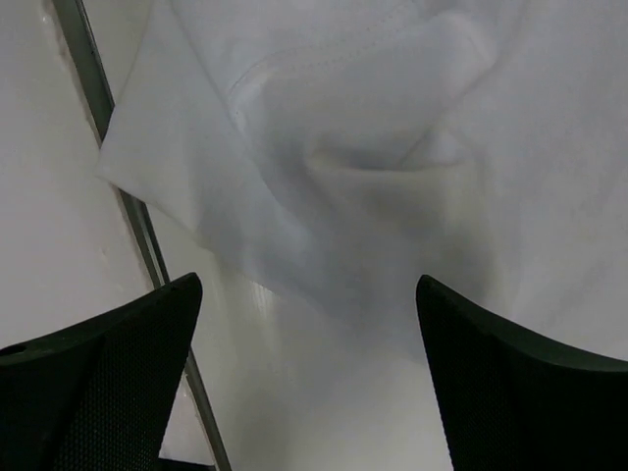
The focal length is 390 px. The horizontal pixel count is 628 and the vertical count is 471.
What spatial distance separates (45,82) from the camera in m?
0.184

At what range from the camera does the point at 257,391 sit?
0.283 meters

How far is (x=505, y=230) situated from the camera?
7.48 inches

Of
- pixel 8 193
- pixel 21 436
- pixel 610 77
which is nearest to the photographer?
pixel 21 436

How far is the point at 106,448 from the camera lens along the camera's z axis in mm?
85

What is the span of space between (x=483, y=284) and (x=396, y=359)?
7.6 centimetres

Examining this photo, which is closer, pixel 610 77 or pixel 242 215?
pixel 610 77

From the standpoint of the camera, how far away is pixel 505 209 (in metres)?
0.185

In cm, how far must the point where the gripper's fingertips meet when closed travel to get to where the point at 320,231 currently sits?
6.2

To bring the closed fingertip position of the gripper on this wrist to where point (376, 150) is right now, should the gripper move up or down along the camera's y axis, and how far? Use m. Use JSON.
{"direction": "up", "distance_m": 0.058}

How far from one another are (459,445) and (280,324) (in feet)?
0.520

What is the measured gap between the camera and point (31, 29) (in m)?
0.173

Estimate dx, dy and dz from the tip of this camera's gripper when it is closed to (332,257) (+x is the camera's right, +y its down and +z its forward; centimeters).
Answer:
(1.1, -0.5, 6.6)

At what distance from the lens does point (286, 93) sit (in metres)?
0.176

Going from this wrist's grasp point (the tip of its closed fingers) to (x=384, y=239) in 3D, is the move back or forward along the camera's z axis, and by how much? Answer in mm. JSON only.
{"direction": "forward", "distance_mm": 55}

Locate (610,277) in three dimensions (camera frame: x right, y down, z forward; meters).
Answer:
(0.146, 0.023, 0.193)

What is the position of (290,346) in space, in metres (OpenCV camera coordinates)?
(-0.021, 0.076, 0.255)

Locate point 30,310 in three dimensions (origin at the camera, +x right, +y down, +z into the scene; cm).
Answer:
(-20.8, 5.5, 27.1)

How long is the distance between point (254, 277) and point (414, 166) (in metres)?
0.113

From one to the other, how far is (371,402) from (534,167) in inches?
7.37

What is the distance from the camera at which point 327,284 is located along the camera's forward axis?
0.224 metres

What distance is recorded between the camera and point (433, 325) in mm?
125

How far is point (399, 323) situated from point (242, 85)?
0.156 meters

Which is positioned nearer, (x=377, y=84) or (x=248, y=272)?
(x=377, y=84)

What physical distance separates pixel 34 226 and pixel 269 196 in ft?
0.491

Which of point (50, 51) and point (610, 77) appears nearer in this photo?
point (610, 77)

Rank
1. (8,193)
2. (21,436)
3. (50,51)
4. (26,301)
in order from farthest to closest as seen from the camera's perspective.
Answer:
(26,301)
(8,193)
(50,51)
(21,436)
